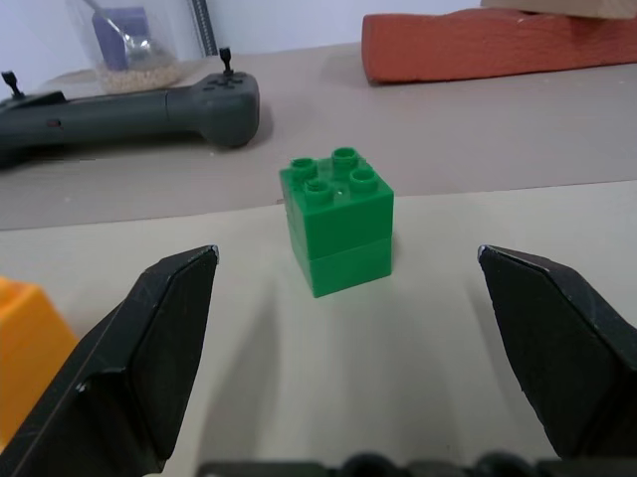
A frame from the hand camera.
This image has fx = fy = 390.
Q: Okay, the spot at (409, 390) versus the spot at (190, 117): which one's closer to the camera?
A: The spot at (409, 390).
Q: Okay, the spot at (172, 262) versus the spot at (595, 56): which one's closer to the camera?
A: The spot at (172, 262).
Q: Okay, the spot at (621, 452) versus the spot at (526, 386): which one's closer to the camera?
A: The spot at (621, 452).
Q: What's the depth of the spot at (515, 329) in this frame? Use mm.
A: 86 millimeters.
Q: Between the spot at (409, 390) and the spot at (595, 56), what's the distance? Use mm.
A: 342 millimeters.
